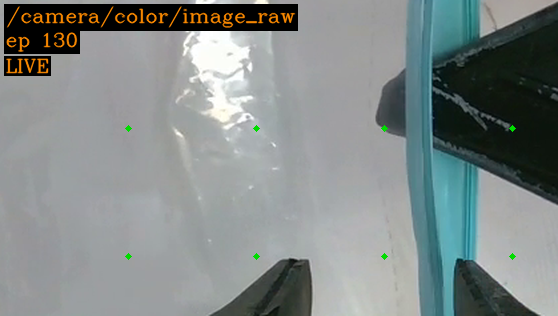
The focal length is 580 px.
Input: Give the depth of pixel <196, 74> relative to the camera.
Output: 12.8 inches
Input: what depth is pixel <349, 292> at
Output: 13.0 inches
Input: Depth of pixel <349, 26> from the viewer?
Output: 13.1 inches
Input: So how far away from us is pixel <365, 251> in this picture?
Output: 13.1 inches
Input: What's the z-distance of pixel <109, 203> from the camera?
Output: 12.6 inches
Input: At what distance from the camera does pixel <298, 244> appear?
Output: 12.9 inches
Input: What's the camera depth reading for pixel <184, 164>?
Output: 12.7 inches
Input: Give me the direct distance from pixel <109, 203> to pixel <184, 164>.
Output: 1.7 inches
